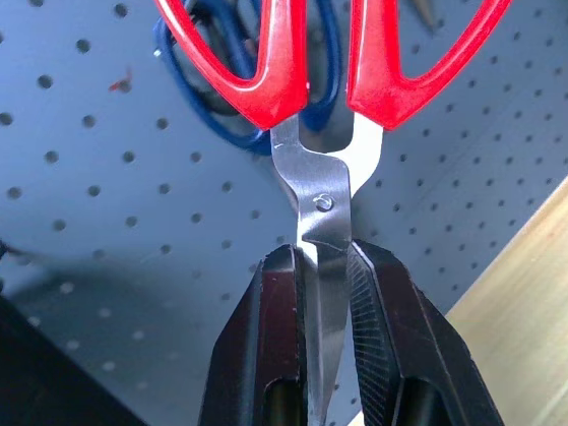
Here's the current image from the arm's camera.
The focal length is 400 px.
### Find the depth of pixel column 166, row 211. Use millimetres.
216 mm

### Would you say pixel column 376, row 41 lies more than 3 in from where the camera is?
yes

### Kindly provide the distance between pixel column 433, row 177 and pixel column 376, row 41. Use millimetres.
207 mm

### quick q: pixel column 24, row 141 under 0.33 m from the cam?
yes

